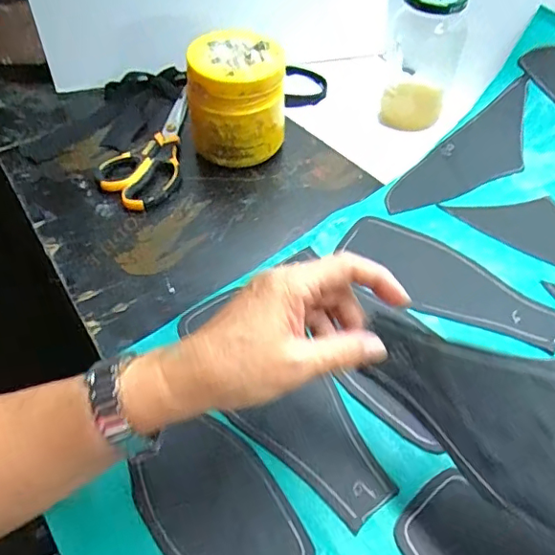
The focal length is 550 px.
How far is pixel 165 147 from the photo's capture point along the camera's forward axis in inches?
22.51

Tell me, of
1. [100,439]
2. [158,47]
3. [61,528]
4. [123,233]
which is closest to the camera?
[100,439]

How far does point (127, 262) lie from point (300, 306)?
0.235 metres

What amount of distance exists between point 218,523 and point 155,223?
0.936 feet

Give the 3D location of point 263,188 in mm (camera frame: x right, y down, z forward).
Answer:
(-14, -87, 542)

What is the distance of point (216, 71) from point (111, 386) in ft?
1.018

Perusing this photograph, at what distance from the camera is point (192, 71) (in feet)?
1.562

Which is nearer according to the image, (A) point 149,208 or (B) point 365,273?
(B) point 365,273

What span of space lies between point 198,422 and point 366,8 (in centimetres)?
86.8

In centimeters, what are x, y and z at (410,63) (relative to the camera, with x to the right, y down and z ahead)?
(13.9, -22.5, 57.6)

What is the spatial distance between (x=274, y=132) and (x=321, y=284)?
0.259 meters

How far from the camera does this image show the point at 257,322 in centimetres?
29.6

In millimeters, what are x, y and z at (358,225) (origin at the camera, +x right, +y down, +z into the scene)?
(73, -47, 495)

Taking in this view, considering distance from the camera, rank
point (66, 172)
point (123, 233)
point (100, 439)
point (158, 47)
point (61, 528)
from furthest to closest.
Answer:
point (158, 47) > point (66, 172) > point (123, 233) > point (61, 528) > point (100, 439)

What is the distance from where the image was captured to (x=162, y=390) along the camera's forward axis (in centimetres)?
29.4

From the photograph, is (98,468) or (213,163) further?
(213,163)

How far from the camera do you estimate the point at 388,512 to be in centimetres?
34.9

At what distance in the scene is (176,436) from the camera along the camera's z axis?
37.1 cm

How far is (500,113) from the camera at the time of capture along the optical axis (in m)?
0.542

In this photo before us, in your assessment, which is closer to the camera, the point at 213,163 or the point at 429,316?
the point at 429,316

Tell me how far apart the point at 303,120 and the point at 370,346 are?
1.219 ft

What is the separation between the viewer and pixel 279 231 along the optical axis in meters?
0.500

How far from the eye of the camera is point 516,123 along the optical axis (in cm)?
54.0
